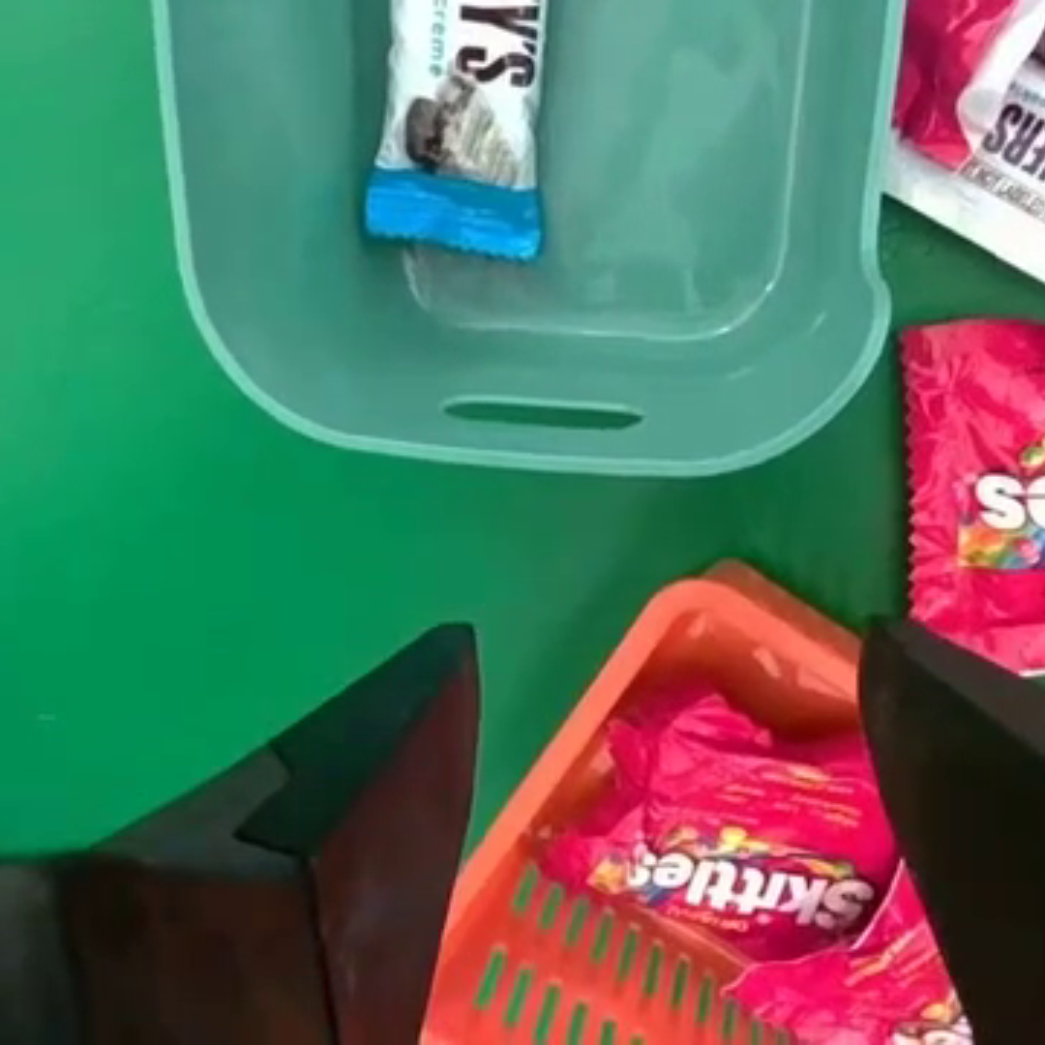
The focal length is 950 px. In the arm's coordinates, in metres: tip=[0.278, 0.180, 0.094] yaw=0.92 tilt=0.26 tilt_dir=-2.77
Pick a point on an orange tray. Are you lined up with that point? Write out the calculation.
Orange tray: pixel (730, 828)
Where the gripper would land: (694, 590)
Error right in the picture ≈ 0.006 m
Error up in the picture ≈ -0.067 m
Picture right, in the arm's axes = (cos(yaw), sin(yaw)) = (cos(0.92), sin(0.92)) = (0.606, 0.796)
Picture up, in the arm's axes = (-sin(yaw), cos(yaw)) = (-0.796, 0.606)
Move = error right × picture right + error up × picture up = 0.006 × (0.606, 0.796) + (-0.067) × (-0.796, 0.606) = (0.057, -0.036) m
Goal = tip + move = (0.278, 0.180) + (0.057, -0.036) = (0.335, 0.144) m
Distance to move = √(0.057² + (-0.036)²) = 0.067 m
Lined up (within 0.02 m)? 0.067 ≥ 0.02, so no
